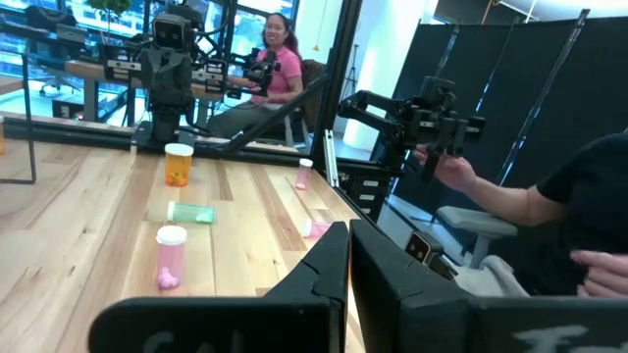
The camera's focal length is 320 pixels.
Work out how far the gripper fingertips are from the pink bottle at (171,233). In cm, please. No need to be exact.
Answer:
26 cm
